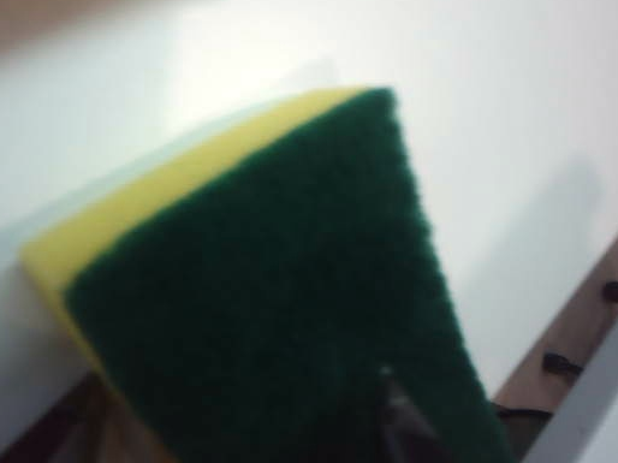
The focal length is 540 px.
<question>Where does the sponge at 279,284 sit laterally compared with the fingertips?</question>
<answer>right: 0.7 cm</answer>
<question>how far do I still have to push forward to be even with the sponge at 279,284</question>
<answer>1.7 cm</answer>
